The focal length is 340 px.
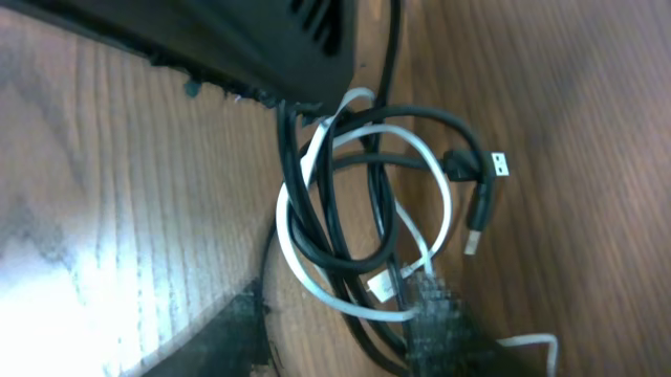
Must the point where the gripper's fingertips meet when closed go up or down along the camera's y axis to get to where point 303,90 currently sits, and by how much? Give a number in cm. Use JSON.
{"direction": "up", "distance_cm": 5.3}

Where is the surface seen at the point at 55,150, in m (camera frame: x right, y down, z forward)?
(-0.149, -0.020, 0.180)

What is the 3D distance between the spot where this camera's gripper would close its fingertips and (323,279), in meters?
0.09

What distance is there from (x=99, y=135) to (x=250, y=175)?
0.09 meters

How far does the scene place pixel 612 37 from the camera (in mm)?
226

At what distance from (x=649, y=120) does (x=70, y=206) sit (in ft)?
1.13

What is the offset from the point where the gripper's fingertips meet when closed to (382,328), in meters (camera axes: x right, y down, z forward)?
(0.025, 0.037, 0.076)

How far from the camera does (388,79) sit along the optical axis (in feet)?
0.67

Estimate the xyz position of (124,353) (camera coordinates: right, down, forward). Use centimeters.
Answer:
(-10.2, 8.1, 16.4)

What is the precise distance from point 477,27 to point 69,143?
0.825ft

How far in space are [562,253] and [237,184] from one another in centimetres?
18.8

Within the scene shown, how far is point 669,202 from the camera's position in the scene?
0.20m

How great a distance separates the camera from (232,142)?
0.19 metres

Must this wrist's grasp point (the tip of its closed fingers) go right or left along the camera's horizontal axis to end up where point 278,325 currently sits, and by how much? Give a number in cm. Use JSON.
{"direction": "left", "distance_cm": 2.7}

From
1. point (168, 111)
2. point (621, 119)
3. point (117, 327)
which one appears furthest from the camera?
point (621, 119)

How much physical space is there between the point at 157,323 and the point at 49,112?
12.9 centimetres

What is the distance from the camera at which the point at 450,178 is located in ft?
0.64

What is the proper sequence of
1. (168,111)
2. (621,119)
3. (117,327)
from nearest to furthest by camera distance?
(117,327) < (168,111) < (621,119)

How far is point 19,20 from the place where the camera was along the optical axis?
193mm

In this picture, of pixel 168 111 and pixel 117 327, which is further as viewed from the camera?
pixel 168 111

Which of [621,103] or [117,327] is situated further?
[621,103]

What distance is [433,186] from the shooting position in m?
0.19

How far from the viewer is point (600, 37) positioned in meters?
0.23

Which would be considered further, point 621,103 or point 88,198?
point 621,103

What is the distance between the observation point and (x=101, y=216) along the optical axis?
0.577ft

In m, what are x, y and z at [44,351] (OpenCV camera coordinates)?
(-0.138, 0.079, 0.162)
